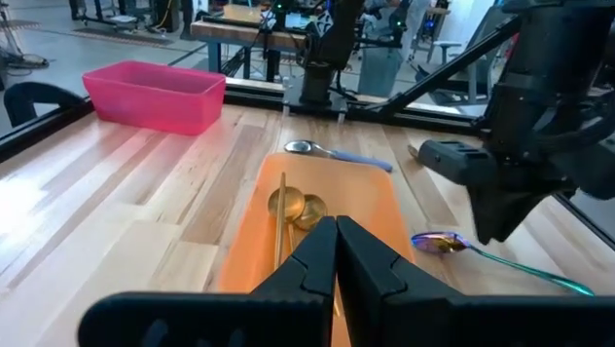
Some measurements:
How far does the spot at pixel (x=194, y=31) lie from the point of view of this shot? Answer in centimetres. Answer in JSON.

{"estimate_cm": 158.6}

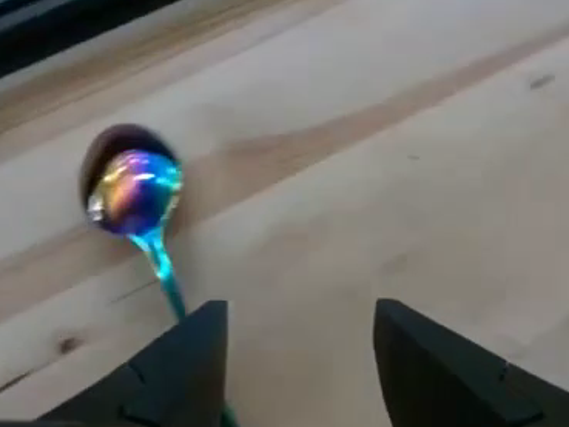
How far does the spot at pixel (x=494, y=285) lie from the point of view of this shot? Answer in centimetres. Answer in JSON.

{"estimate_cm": 16.6}

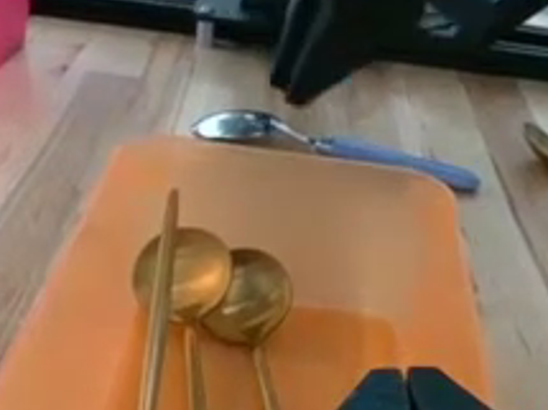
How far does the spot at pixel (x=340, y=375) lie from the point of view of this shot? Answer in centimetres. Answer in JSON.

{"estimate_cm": 31.3}

